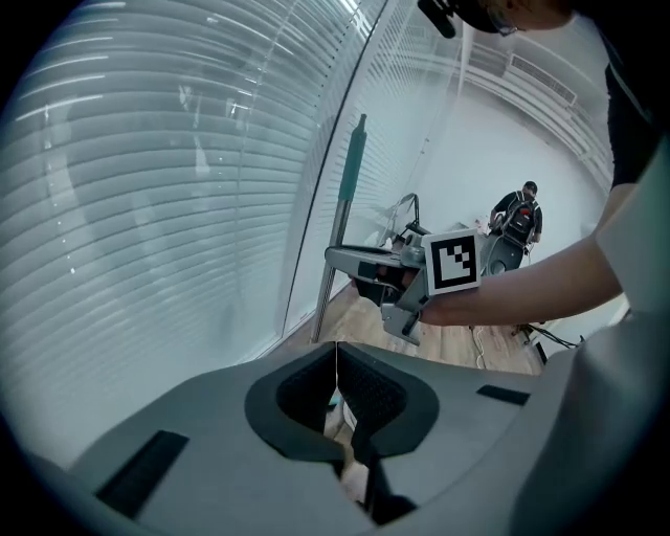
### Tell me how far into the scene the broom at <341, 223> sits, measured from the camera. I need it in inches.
8.0

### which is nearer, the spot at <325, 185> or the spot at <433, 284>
spot at <433, 284>

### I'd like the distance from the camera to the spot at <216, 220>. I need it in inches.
7.9

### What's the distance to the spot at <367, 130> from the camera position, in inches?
14.1

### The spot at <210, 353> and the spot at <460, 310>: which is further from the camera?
spot at <210, 353>

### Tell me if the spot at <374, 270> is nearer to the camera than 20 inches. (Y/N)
Y

